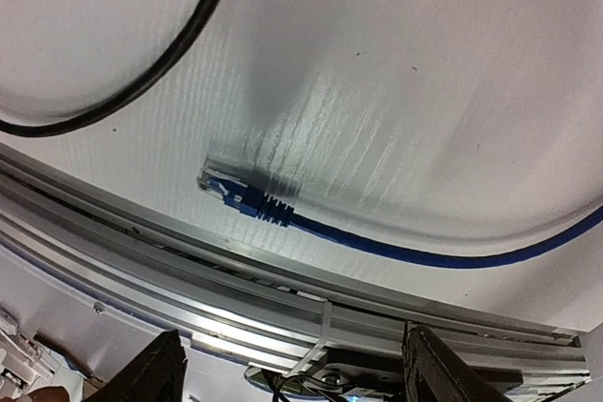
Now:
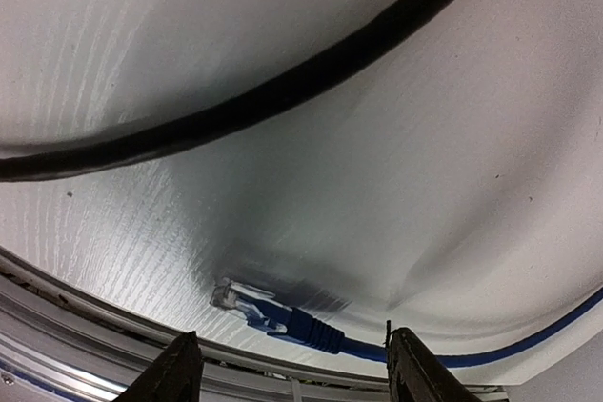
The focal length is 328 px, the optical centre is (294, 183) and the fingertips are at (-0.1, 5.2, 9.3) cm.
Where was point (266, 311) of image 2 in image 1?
[228, 187]
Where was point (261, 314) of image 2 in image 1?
[225, 190]
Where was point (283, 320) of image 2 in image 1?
[240, 193]
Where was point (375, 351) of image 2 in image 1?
[334, 233]
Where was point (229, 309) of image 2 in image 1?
[207, 189]
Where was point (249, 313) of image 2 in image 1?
[220, 192]
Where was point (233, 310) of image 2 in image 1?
[211, 190]
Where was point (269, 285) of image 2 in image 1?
[235, 172]
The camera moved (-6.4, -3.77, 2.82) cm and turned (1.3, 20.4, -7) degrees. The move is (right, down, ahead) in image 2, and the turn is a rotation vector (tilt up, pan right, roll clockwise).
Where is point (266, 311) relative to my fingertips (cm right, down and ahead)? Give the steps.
Match in image 1: (228, 187)
Lens distortion: small
Corrected for the turn = (228, 187) rotated by (-1.3, -20.4, 7) degrees = (91, 178)
Shift in x = 91 - 266 = -175 px
Pixels from centre = 91 - 294 = -203 px
Depth = (focal length * move right - pixels from centre * move ahead) / shift = (328 * (-6.4) - (-203) * 2.82) / (-175) = (-2099.2 - (-572.46)) / (-175) = -1526.74 / (-175) = 8.7 cm
Right of the camera: about -0.8 cm
Down from the camera: about 3.6 cm
From the fingertips = (right, down, depth) - fingertips = (-0.8, 3.6, 8.7) - (-0.1, 5.2, 9.3) = (-0.7, -1.6, -0.6) cm
Between the fingers? maybe
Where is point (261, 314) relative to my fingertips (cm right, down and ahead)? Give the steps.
Match in image 1: (225, 190)
Lens distortion: small
Corrected for the turn = (225, 190) rotated by (-1.3, -20.4, 7) degrees = (86, 181)
Shift in x = 86 - 261 = -175 px
Pixels from centre = 86 - 294 = -208 px
Depth = (focal length * move right - pixels from centre * move ahead) / shift = (328 * (-6.4) - (-208) * 2.82) / (-175) = (-2099.2 - (-586.56)) / (-175) = -1512.64 / (-175) = 8.6 cm
Right of the camera: about -0.9 cm
Down from the camera: about 3.7 cm
From the fingertips = (right, down, depth) - fingertips = (-0.9, 3.7, 8.6) - (-0.1, 5.2, 9.3) = (-0.8, -1.5, -0.7) cm
Between the fingers? maybe
